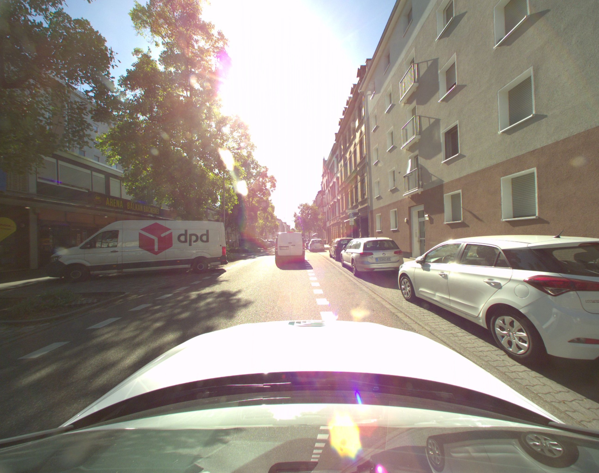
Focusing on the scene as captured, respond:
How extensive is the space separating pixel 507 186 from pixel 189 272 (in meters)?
13.3

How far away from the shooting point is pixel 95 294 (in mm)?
6804

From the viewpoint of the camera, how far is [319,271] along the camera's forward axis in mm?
9924

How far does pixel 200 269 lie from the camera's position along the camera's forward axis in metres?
10.7

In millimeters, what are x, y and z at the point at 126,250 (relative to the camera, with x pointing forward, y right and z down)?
(9566, -7576, 645)

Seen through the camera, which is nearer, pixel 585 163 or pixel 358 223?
pixel 585 163

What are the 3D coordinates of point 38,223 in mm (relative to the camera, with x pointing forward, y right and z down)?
(12413, -14684, -655)

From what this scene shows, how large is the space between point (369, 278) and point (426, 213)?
6.06m

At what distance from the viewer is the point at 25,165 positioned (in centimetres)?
615

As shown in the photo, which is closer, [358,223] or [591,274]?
[591,274]

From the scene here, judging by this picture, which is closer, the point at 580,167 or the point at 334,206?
the point at 580,167

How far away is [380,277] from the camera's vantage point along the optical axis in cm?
818

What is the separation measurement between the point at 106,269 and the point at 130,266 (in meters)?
0.82

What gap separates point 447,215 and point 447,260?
7.51 meters

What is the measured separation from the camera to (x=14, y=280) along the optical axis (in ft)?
29.6

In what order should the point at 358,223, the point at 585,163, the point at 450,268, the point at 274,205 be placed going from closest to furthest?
1. the point at 450,268
2. the point at 585,163
3. the point at 358,223
4. the point at 274,205

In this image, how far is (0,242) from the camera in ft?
32.5

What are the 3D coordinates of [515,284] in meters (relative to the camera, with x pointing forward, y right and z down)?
(2.70, 2.55, 0.58)

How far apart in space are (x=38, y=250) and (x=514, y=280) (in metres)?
19.7

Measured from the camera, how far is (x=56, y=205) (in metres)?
11.7

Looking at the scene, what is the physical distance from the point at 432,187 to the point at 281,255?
28.5ft

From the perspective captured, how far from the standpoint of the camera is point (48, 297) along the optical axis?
5659mm

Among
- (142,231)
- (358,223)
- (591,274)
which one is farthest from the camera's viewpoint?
(358,223)
